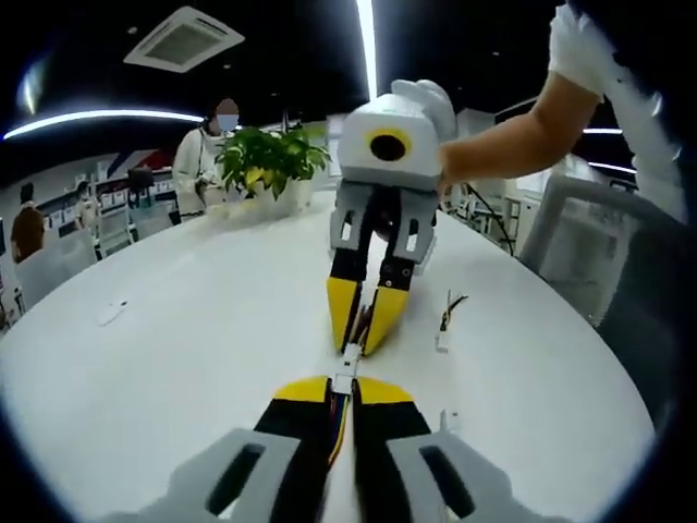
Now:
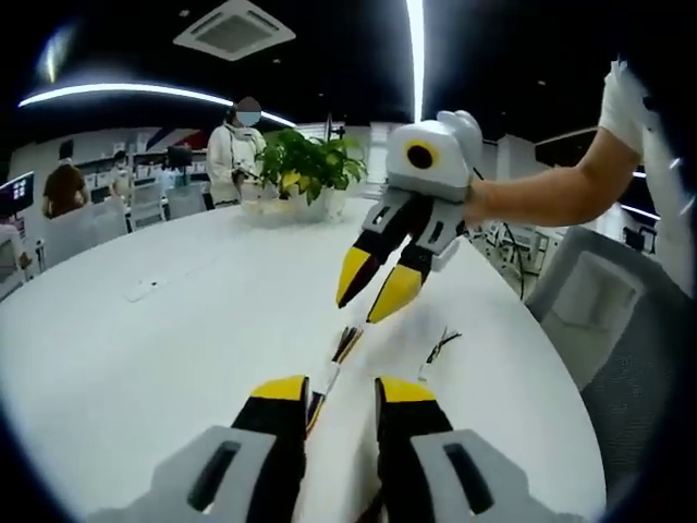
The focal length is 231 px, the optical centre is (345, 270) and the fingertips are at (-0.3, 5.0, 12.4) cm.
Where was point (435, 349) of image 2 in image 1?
[444, 316]
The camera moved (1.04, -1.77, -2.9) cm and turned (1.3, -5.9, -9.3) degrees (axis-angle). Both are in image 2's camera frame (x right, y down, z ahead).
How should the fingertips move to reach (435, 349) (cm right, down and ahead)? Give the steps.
In image 1: (444, 316)
Lens distortion: small
Without the rotation = (444, 316) rotated by (-1.3, 5.9, 9.3) degrees = (464, 342)
Shift in x = 464 - 435 = 29 px
Pixels from centre = 464 - 345 = 119 px
Depth = (focal length * move right - pixels from centre * move ahead) / shift = (231 * 1.04 - 119 * (-2.9)) / 29 = (240.24 - (-345.1)) / 29 = 585.34 / 29 = 20.2 cm
Right of the camera ~ 8.7 cm
Down from the camera ~ 7.6 cm
From the fingertips = (right, down, depth) - fingertips = (8.7, 7.6, 20.2) - (-0.3, 5.0, 12.4) = (9.0, 2.6, 7.8) cm
Between the fingers? no
